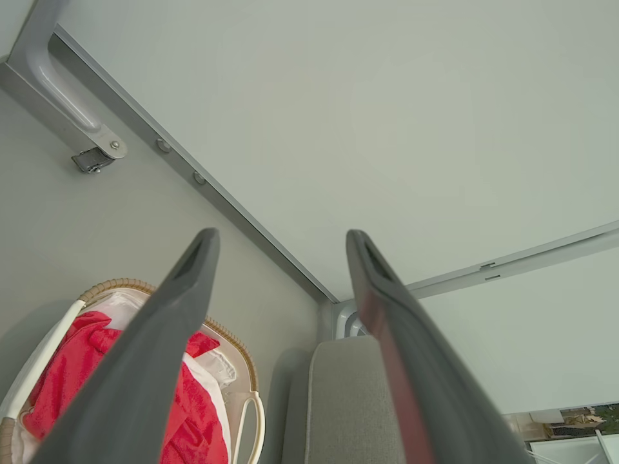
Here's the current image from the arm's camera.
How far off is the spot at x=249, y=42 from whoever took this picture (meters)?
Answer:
~0.482 m
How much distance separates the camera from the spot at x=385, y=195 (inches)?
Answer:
~26.8 in
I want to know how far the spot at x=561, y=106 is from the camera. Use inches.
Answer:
~20.8 in
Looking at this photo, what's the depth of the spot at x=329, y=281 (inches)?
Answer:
~35.4 in
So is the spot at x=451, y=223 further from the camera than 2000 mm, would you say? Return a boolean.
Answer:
false
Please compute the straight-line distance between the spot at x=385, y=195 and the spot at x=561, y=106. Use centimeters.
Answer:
~31.5 cm
